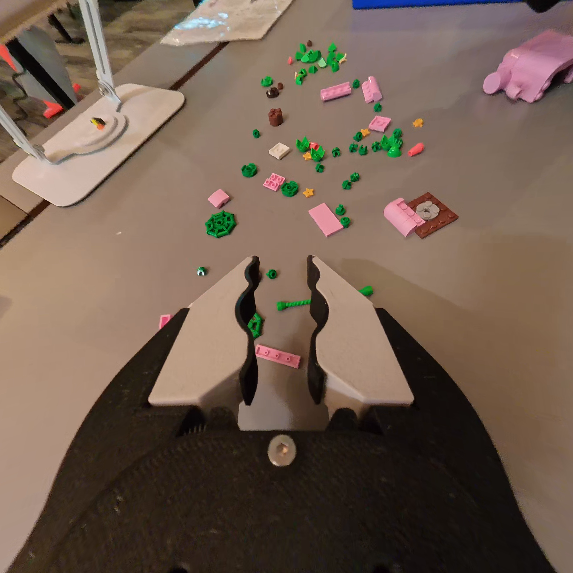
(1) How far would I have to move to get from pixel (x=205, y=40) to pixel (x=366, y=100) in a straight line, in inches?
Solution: approximately 13.7in
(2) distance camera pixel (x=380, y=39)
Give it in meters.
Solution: approximately 0.314m
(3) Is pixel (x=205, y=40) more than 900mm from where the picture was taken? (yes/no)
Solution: no
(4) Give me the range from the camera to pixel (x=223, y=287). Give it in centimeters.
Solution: approximately 10.7cm
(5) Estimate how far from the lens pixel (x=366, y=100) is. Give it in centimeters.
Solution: approximately 26.0cm
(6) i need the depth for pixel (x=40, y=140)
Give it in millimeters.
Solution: approximately 367mm
